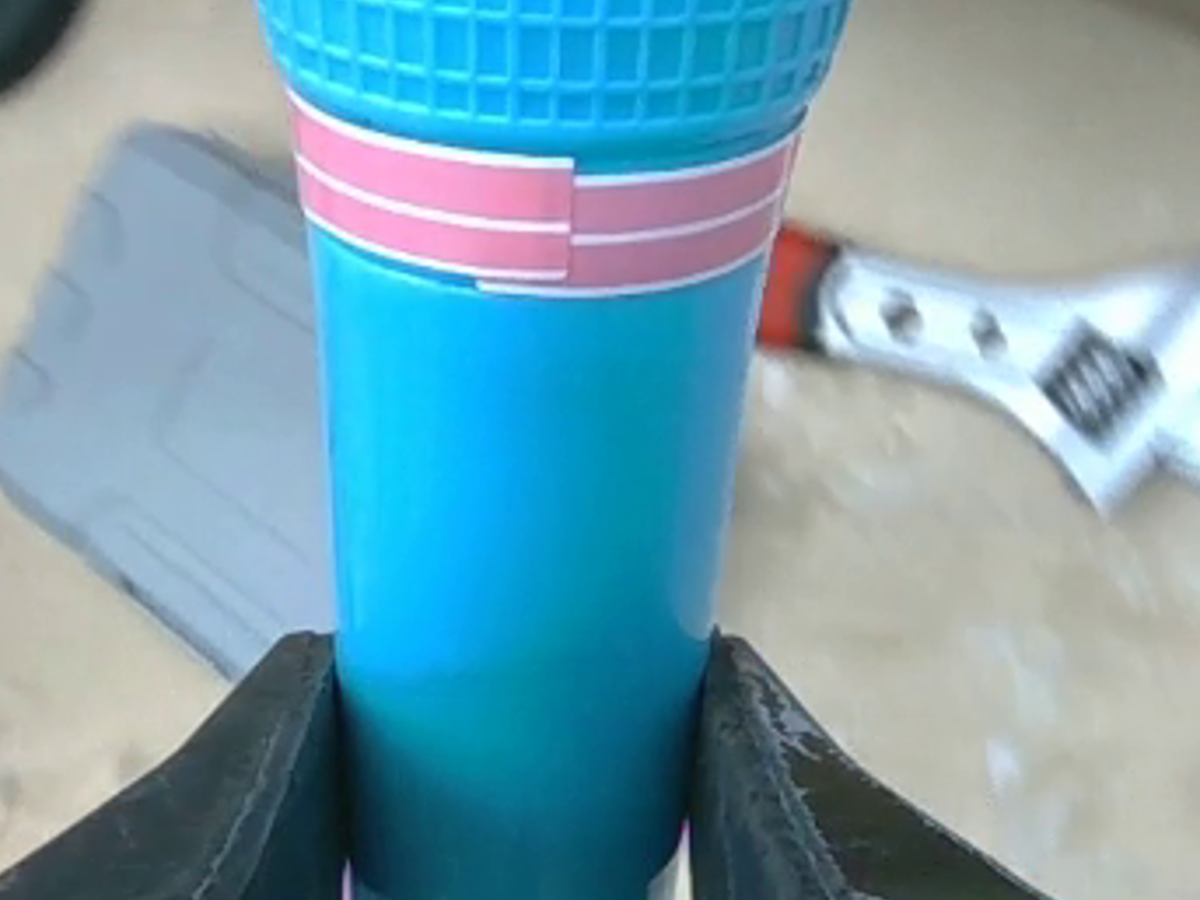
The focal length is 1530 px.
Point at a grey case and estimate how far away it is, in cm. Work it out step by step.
Pixel: (155, 418)
Endpoints: (129, 135), (165, 624)
Span in the image = √((165 − 129)² + (624 − 135)²) = 490 px
Real span ≈ 13.8 cm
Depth = focal length × real span / span in the image = 1530 × 13.8 / 490 = 43.1 cm
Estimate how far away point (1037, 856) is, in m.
0.345
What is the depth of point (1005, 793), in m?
0.350
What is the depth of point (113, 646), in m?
0.478
